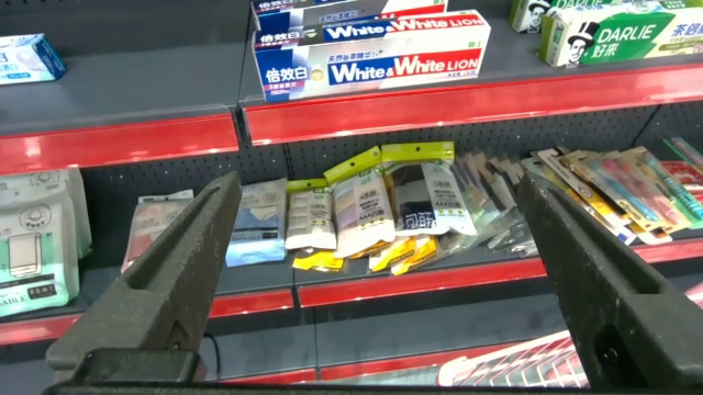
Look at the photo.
In this picture, how far from the camera is pixel (270, 314)? Tell me briefly.
I'd say 101.1 cm.
What is the distance between the camera and pixel (34, 37)? Tell me briefly.
Roughly 39.8 cm from the viewpoint.
Estimate the distance between the camera and pixel (333, 66). Tell me briefly.
34.6 cm from the camera.
